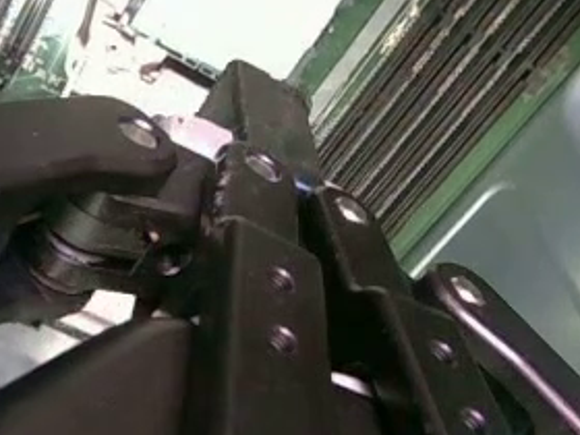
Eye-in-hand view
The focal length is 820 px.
Seen from the camera, the surface at (313,282) lies at a depth of 10.2 centimetres.
Seen from the camera, the surface at (429,237) lies at a depth of 26.5 centimetres.
Seen from the camera, the surface at (208,351) lies at a depth of 8.3 centimetres.
Seen from the camera, the surface at (560,299) lies at a depth of 20.7 centimetres.
Seen from the camera, the surface at (295,100) lies at a depth of 16.6 centimetres.
